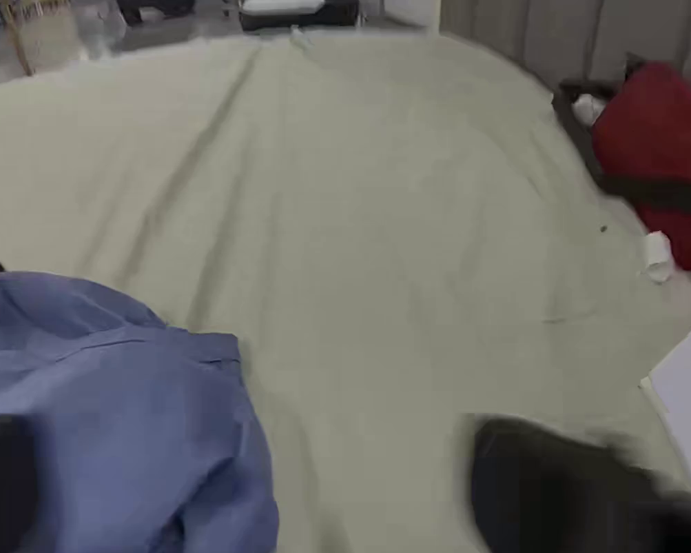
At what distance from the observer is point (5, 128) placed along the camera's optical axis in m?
0.415

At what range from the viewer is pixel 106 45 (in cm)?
229.9

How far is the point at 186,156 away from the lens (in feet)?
1.208

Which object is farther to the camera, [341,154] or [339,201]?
[341,154]

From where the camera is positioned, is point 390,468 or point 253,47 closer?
point 390,468

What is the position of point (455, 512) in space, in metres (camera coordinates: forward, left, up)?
(0.181, -0.063, -0.123)

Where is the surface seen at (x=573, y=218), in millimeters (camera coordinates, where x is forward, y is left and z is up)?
(350, -228, 50)

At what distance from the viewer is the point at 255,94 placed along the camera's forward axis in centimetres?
48.8

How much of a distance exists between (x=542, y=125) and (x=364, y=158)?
28.4 cm

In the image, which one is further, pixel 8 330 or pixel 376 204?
pixel 376 204

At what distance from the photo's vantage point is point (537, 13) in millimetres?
541

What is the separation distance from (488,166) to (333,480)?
340mm

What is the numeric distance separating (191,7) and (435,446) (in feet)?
12.309

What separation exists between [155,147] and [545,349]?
0.418m

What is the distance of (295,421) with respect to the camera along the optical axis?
0.206 meters

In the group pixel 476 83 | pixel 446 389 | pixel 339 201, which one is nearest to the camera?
pixel 446 389

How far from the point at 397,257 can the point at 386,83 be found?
358 millimetres

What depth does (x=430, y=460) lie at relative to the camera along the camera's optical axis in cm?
19.9

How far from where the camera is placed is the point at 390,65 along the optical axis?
23.57 inches

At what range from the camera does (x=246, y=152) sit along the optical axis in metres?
0.380

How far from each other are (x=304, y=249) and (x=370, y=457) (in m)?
0.158

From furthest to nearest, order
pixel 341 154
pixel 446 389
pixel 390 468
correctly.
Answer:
pixel 341 154 → pixel 446 389 → pixel 390 468

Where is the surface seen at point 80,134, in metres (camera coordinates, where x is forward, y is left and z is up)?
(0.399, 0.337, 0.182)
